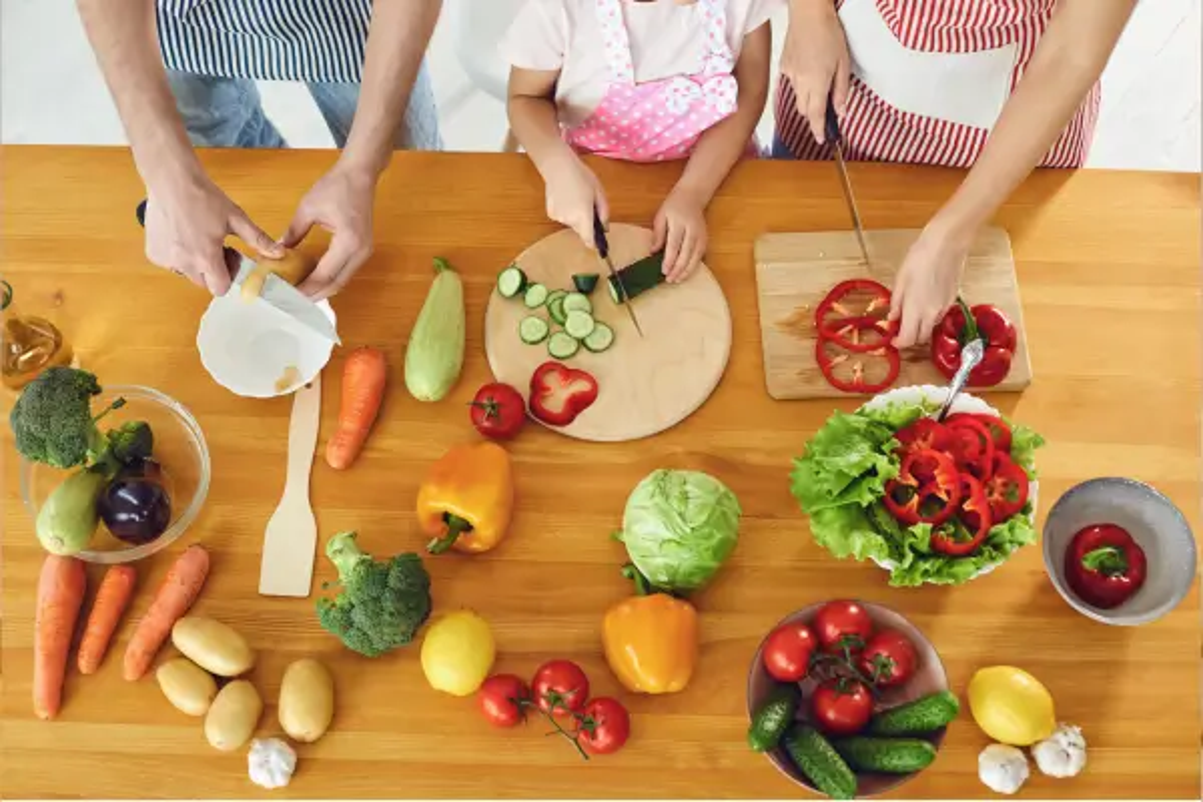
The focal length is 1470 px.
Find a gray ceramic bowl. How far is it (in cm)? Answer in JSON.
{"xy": [1143, 530], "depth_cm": 153.3}
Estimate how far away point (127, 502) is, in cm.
155.1
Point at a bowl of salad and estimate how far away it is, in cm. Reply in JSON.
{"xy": [921, 486], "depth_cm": 148.8}
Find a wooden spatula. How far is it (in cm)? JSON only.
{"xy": [293, 506], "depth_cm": 161.3}
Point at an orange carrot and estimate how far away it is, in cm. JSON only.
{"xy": [55, 628], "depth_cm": 154.8}
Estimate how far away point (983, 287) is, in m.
1.70
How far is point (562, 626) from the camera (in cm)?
157.3
